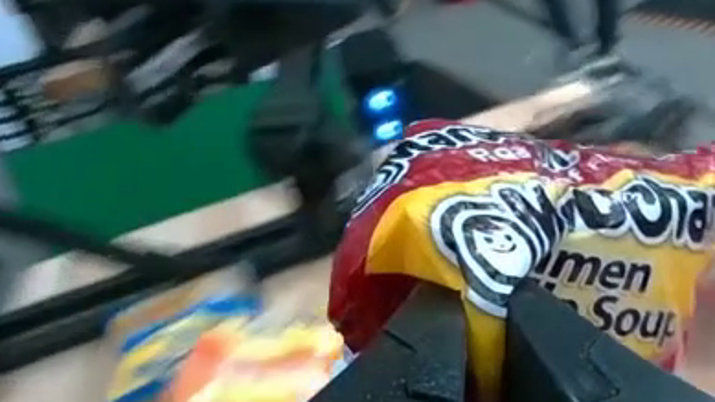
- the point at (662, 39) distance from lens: 2.92 m
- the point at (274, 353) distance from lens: 0.48 m
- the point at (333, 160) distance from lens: 0.58 m
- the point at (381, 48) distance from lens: 2.16 m
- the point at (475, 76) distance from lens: 3.05 m
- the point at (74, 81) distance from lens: 1.68 m
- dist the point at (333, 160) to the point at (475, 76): 2.62 m
